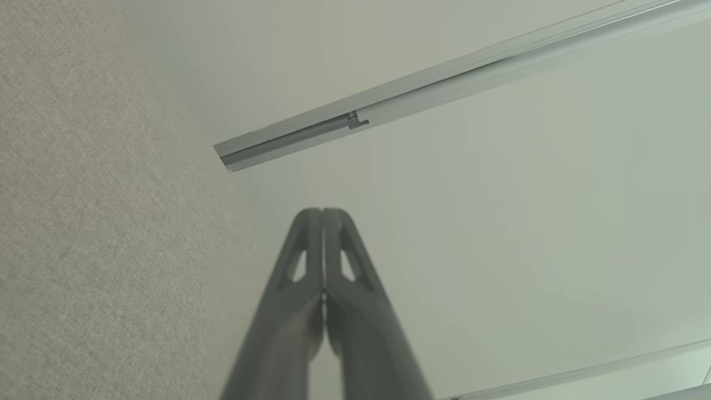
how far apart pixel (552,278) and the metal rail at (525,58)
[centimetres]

53

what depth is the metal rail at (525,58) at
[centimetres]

72

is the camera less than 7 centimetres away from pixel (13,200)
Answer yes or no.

no

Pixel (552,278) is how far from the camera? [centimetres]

103

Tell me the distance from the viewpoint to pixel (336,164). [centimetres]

81

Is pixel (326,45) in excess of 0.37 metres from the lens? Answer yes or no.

yes

